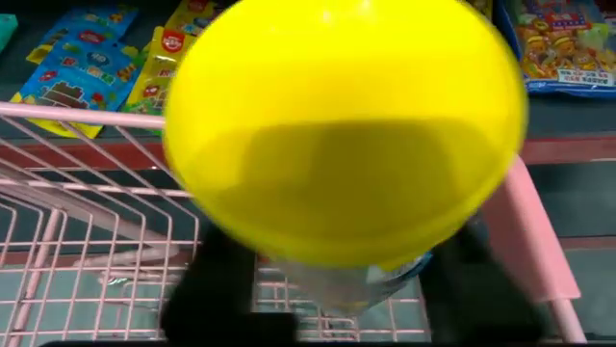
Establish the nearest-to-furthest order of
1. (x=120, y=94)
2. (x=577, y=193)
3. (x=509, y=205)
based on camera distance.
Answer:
(x=509, y=205) → (x=120, y=94) → (x=577, y=193)

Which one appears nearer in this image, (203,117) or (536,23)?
(203,117)

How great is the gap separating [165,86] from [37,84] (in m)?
0.153

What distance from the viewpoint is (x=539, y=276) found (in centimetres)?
12.5

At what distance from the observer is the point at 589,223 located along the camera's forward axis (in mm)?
803

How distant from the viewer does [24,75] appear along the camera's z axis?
430 millimetres

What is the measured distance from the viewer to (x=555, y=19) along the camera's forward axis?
1.495 ft

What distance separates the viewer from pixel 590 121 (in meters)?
0.414

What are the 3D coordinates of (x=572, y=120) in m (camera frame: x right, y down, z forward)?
(0.350, -0.077, 0.415)

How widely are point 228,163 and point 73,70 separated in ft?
1.568

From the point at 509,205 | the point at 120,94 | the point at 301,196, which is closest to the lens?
the point at 301,196

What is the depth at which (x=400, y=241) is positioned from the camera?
0.049 metres

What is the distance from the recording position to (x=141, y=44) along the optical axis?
460mm

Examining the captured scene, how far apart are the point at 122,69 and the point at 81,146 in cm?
12.1

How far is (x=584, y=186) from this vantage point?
83.9 cm

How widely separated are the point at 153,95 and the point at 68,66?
0.118 meters

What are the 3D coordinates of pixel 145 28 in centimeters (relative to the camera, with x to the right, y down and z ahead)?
(-25.4, -22.9, 47.3)

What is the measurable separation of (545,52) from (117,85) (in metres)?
0.583

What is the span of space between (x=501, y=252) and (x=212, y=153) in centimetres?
14.8

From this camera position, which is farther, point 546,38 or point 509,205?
point 546,38

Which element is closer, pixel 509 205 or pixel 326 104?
pixel 326 104

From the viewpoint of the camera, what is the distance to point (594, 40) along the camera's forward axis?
17.40 inches

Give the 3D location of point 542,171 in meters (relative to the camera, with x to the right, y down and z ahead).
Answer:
(0.645, -0.017, 0.863)
